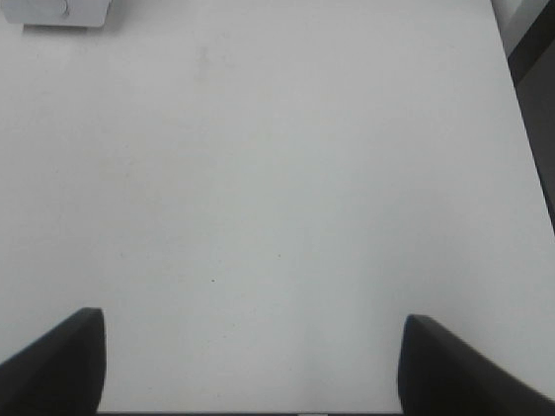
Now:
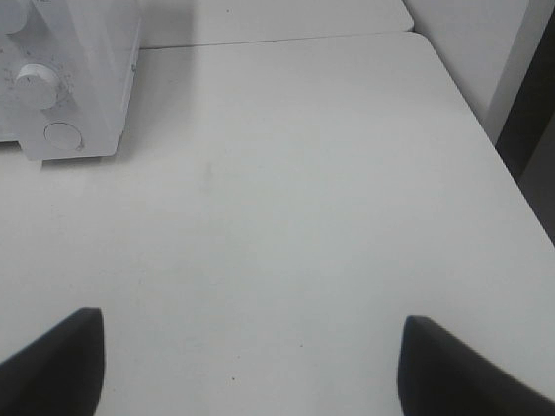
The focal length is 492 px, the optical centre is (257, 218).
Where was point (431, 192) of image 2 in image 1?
[432, 109]
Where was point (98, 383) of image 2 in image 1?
on the gripper
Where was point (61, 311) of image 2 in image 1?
[49, 199]
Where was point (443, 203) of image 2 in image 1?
[443, 123]
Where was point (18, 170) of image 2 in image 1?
out of view
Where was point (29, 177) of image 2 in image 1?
[9, 41]
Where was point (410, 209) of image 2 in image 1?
[408, 127]
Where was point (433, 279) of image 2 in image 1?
[416, 203]
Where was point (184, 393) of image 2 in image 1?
[167, 291]
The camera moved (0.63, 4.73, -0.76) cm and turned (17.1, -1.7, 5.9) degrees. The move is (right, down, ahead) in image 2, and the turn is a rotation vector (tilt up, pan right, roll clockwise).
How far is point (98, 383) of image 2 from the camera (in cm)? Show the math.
Same point in image 1: it moves with the camera, so can't triangulate
Depth: about 11.5 cm
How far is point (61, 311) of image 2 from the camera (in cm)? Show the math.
Same point in image 1: (49, 199)
Lens distortion: small
Corrected for the turn = (49, 199) rotated by (-17.1, 1.7, -5.9) degrees = (65, 370)
Shift in y = 370 - 311 = 59 px
Pixels from centre = 370 - 218 = 152 px
Depth = (focal length * move down - pixels from centre * move ahead) / shift = (492 * 4.73 - 152 * (-0.76)) / 59 = (2327.16 - (-115.52)) / 59 = 2442.68 / 59 = 41.4 cm
